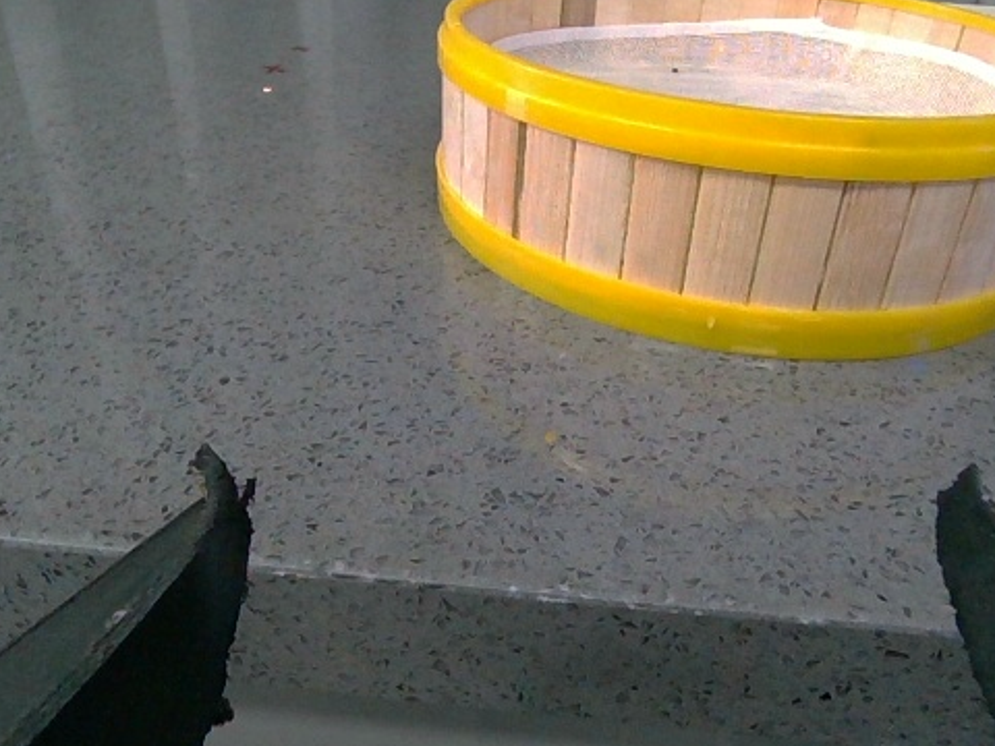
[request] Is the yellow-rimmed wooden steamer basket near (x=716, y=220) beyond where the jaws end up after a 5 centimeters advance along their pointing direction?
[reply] Yes.
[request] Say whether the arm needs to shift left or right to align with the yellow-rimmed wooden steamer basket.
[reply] Right for the yellow-rimmed wooden steamer basket.
